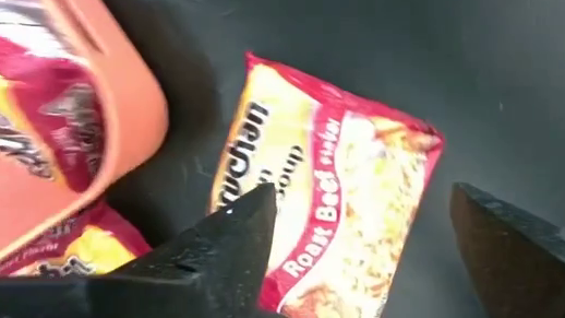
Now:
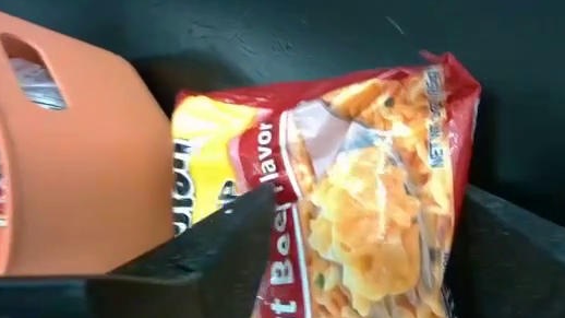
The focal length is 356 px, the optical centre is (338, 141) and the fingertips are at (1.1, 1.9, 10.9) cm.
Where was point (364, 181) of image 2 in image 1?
[382, 180]
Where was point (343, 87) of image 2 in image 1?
[381, 117]
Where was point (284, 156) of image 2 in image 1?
[339, 144]
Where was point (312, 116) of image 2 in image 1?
[362, 127]
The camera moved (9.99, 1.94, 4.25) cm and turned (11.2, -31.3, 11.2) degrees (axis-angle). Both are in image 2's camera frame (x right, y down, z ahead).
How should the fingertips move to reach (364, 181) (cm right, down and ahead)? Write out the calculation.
Same point in image 1: (382, 180)
Lens distortion: small
Corrected for the turn = (382, 180) rotated by (-11.2, 31.3, -11.2) degrees = (646, 240)
Disparity in x = 646 − 364 = 282 px
Pixels from centre = 646 − 338 = 308 px
Depth = (focal length × move right − pixels from centre × move ahead) / disparity = (356 × 9.99 − 308 × 4.25) / 282 = (3556.44 − 1309) / 282 = 2247.44 / 282 = 8.0 cm
Right of the camera = (x − centre x) × depth / focal length = (364 − 338) × 8.0 / 356 = 0.6 cm
Down from the camera = (y − centre y) × depth / focal length = (181 − 141) × 8.0 / 356 = 0.9 cm
From the fingertips = (right, down, depth) − fingertips = (0.6, 0.9, 8.0) − (1.1, 1.9, 10.9) = (-0.5, -1.0, -2.9) cm
Between the fingers? no
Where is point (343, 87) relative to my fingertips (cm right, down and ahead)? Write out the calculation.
Same point in image 1: (381, 117)
Lens distortion: small
Corrected for the turn = (381, 117) rotated by (-11.2, 31.3, -11.2) degrees = (618, 158)
Disparity in x = 618 − 343 = 275 px
Pixels from centre = 618 − 338 = 280 px
Depth = (focal length × move right − pixels from centre × move ahead) / disparity = (356 × 9.99 − 280 × 4.25) / 275 = (3556.44 − 1190) / 275 = 2366.44 / 275 = 8.6 cm
Right of the camera = (x − centre x) × depth / focal length = (343 − 338) × 8.6 / 356 = 0.1 cm
Down from the camera = (y − centre y) × depth / focal length = (87 − 141) × 8.6 / 356 = -1.3 cm
From the fingertips = (right, down, depth) − fingertips = (0.1, -1.3, 8.6) − (1.1, 1.9, 10.9) = (-1.0, -3.2, -2.3) cm
Between the fingers? no
